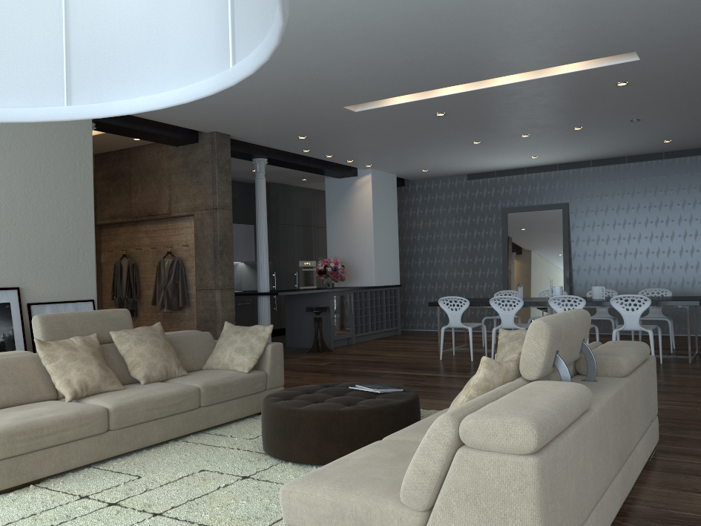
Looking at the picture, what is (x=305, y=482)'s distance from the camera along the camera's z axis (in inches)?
97.3

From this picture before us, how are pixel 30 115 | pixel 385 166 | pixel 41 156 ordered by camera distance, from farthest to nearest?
pixel 385 166 > pixel 41 156 > pixel 30 115

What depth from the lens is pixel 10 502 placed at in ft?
11.4

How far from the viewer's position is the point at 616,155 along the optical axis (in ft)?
35.8

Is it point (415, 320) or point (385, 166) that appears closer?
point (385, 166)

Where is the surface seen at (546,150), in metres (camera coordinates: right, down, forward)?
(3.06, -1.76, 10.23)

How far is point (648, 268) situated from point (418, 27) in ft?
24.9

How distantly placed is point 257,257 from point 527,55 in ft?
17.1

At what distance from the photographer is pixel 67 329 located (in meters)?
4.74

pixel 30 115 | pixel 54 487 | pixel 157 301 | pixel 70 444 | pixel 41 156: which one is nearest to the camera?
pixel 30 115

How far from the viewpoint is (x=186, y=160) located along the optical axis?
27.9 feet

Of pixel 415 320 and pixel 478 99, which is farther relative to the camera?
pixel 415 320

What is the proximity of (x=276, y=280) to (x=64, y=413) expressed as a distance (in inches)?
347

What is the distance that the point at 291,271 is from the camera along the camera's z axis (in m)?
13.2

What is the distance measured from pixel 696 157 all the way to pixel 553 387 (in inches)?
373

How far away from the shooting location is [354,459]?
2.74 m

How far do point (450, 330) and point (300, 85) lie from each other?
24.4 feet

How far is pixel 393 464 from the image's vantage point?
2642 mm

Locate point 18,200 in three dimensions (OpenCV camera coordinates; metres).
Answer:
(-3.03, -0.57, 6.03)

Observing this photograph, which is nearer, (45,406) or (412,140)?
(45,406)

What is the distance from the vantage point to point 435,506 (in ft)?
7.07

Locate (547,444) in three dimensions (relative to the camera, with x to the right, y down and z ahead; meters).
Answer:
(0.64, 0.59, 2.12)

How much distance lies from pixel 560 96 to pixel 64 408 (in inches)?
224
